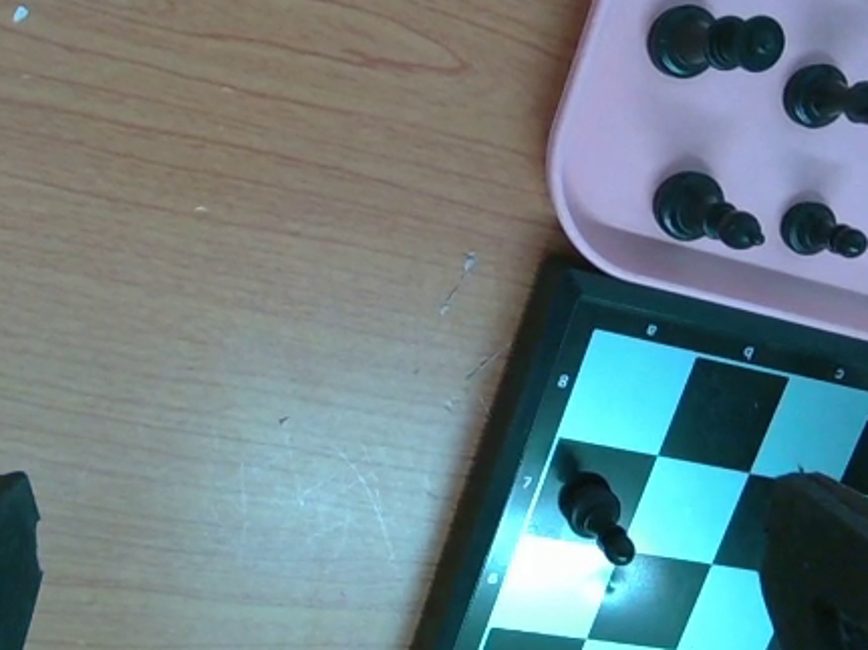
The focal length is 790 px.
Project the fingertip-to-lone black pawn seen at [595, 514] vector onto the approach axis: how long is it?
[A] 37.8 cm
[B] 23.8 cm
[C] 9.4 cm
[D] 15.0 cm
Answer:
[C]
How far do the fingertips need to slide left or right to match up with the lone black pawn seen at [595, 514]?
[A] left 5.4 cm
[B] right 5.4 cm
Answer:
[B]
